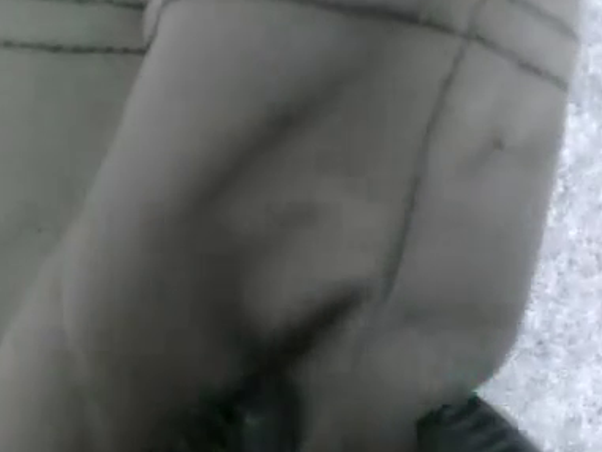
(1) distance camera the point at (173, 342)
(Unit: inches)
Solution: 4.8 in
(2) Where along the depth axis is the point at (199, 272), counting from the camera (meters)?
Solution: 0.120 m
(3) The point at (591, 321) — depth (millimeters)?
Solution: 162 mm
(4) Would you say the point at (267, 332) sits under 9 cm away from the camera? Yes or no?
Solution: no
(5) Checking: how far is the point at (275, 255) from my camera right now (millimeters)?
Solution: 120 mm
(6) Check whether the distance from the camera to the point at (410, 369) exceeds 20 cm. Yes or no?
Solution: no
